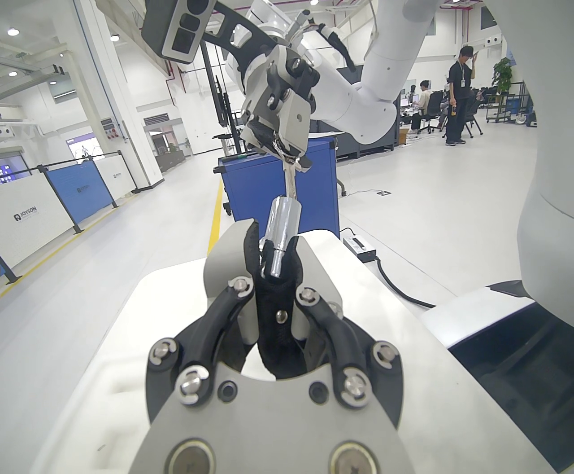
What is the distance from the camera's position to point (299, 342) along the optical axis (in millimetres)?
93

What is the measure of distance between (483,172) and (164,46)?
3.604m

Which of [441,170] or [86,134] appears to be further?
[86,134]

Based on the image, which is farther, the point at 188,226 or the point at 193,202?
the point at 193,202

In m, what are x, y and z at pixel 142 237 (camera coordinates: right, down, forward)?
(-1.713, -0.049, 2.742)

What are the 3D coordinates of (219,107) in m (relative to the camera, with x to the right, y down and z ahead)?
(-0.568, -1.383, 2.192)

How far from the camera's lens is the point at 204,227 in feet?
8.509

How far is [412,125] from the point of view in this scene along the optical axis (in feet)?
16.751

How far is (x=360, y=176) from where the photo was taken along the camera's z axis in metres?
3.290

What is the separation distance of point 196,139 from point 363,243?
6.982 metres

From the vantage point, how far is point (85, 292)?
1.792 meters

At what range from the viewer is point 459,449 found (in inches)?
7.67

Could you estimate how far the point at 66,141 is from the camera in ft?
15.556

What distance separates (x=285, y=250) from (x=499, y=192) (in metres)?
2.950

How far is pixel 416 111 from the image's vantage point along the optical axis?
16.426 ft

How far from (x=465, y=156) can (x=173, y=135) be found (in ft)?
24.052
